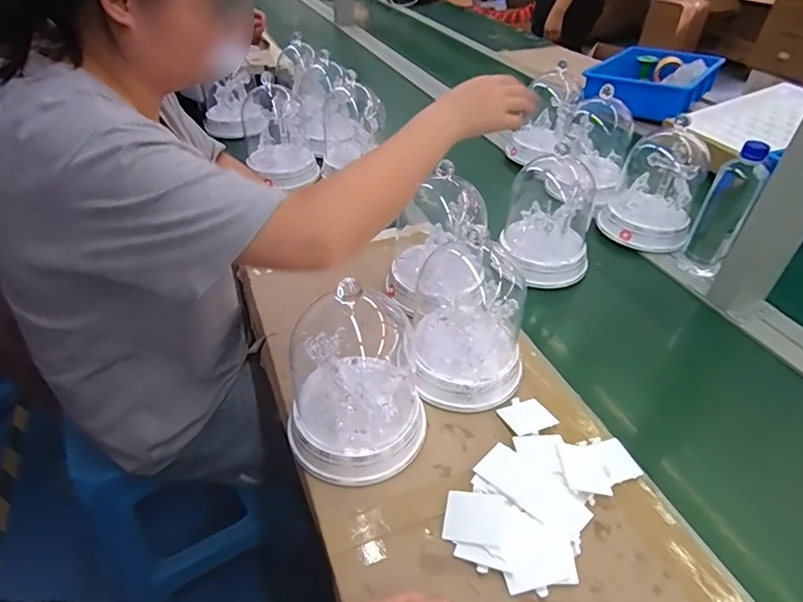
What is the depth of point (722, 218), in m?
0.726
